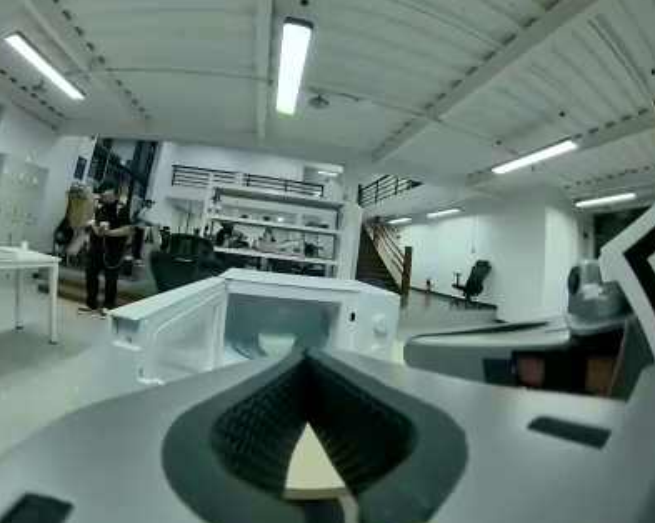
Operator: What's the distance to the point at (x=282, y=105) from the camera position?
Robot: 2.20 m
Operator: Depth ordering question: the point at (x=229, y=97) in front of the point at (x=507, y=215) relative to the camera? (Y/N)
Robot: Y
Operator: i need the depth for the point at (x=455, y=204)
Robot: 5.12 m
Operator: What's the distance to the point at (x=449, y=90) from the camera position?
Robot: 2.16 m
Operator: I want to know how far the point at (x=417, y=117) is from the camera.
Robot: 2.52 m
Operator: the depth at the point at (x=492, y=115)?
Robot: 2.45 m
